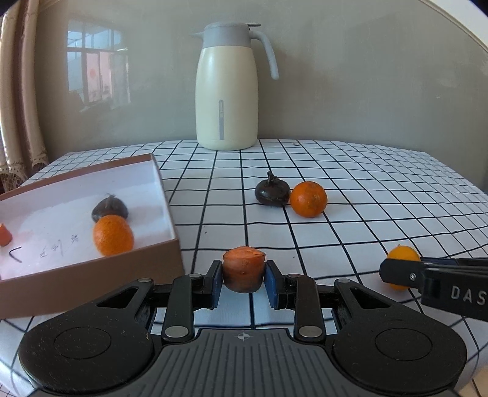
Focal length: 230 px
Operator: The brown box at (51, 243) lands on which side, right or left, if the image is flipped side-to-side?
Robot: right
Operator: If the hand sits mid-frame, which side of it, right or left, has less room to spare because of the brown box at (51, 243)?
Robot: left
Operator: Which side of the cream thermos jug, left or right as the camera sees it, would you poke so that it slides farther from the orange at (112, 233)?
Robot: left
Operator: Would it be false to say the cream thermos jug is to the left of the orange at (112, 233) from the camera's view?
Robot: yes
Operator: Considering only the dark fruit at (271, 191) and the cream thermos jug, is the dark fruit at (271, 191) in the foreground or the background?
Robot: the foreground
